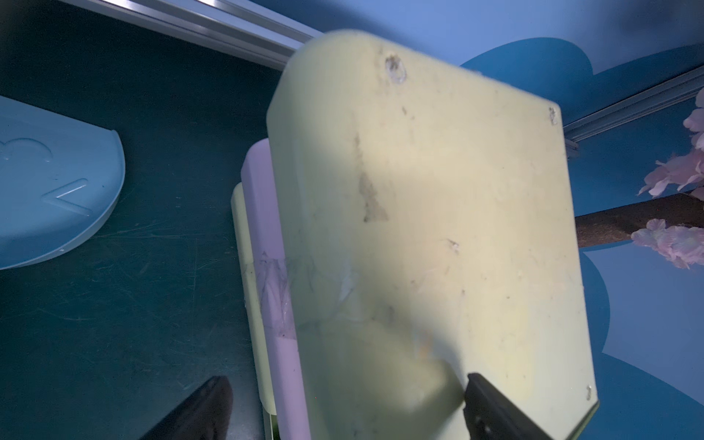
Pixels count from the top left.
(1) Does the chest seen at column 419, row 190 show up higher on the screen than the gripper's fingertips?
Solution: Yes.
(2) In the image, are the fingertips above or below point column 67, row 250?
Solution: Below.
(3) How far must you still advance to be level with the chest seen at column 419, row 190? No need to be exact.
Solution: Around 1in.
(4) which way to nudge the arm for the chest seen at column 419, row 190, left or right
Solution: Right.
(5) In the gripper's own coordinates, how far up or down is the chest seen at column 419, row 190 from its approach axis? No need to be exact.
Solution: Up by 2in.
